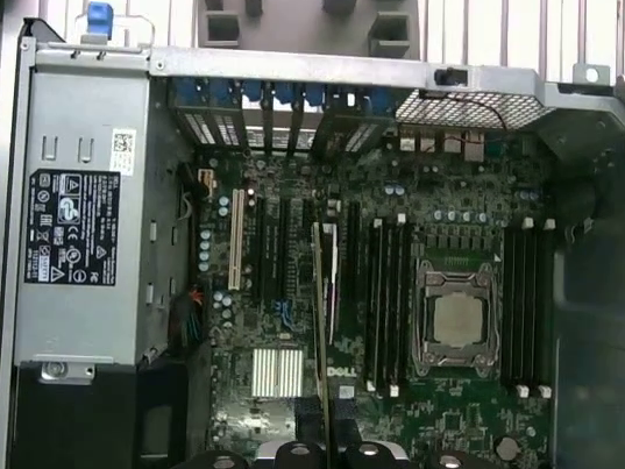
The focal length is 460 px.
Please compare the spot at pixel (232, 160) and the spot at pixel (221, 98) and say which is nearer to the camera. The spot at pixel (221, 98)
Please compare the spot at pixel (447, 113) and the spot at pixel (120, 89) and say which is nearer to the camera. The spot at pixel (120, 89)
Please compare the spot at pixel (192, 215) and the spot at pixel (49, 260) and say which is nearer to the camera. The spot at pixel (49, 260)
